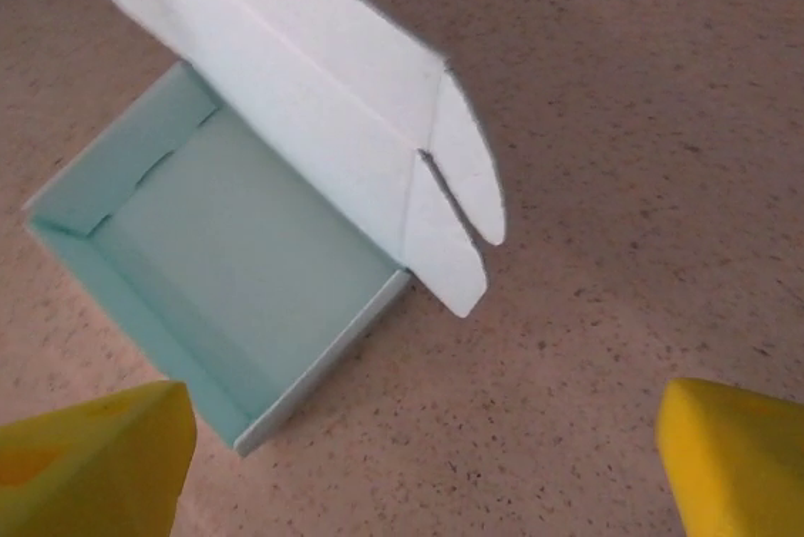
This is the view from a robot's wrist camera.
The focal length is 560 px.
If I wanted my jaws lined up with the paper box near (172,205), how far would I slide sideways? Report lengths in centimetres. Positive means right.
-13.0
how much further does the gripper need to advance to be level with the paper box near (172,205)
Report lengths in centimetres.
19.2
